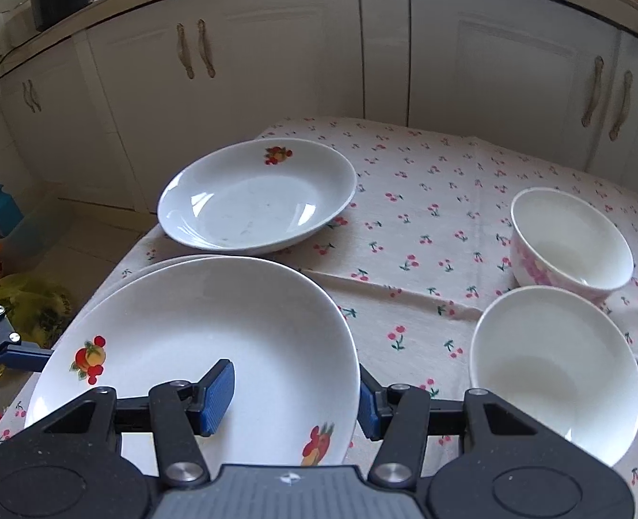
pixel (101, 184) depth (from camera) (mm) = 1139
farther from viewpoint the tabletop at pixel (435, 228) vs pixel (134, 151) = pixel (134, 151)
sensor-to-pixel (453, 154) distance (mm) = 403
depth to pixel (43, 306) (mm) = 849
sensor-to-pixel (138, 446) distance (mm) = 143
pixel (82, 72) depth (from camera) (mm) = 786
